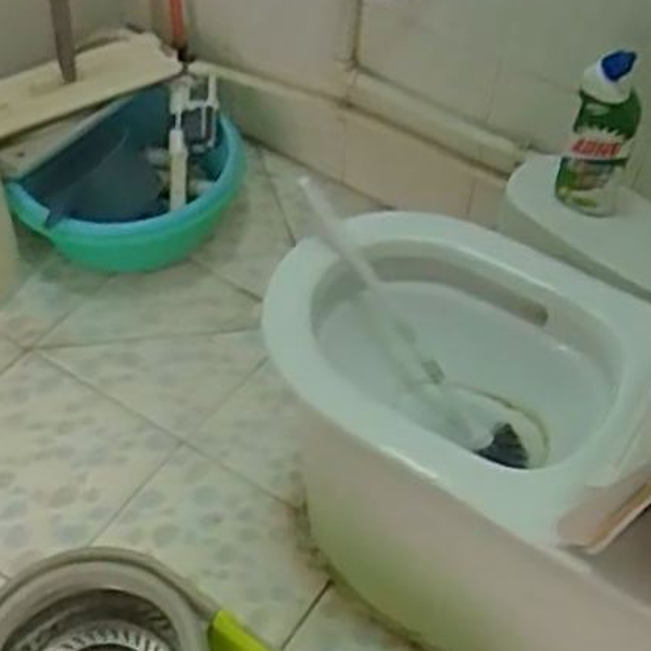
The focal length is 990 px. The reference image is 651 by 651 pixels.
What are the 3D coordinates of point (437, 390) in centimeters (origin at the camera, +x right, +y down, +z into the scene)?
(13.8, 8.0, 121.1)

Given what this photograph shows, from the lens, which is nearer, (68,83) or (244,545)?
(244,545)

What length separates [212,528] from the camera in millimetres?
1308

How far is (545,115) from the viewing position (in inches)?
55.74

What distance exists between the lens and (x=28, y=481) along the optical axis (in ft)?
4.44

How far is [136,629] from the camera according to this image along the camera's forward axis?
1.07 meters

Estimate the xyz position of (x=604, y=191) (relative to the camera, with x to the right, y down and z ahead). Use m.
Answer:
(0.375, -0.180, 1.319)

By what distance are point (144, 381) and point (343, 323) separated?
431 millimetres

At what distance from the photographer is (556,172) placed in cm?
133.5

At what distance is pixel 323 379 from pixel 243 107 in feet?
2.62

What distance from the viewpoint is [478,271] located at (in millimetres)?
1180

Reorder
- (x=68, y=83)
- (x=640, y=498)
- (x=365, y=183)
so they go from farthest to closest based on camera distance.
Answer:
(x=365, y=183) > (x=68, y=83) > (x=640, y=498)

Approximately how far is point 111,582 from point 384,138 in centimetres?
88.0

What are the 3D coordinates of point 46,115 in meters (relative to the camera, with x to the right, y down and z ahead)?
(-0.411, -0.310, 1.505)

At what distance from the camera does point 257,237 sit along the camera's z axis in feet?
5.42

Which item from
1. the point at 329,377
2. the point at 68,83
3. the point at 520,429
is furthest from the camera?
the point at 68,83

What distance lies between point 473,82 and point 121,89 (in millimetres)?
540

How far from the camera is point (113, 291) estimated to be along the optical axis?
1.54 meters

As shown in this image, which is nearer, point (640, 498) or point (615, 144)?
point (640, 498)

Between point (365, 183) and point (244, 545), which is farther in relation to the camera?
point (365, 183)

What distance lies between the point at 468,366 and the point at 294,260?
271mm

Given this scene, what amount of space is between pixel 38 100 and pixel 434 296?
67.7 cm

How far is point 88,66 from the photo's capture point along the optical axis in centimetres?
155.5
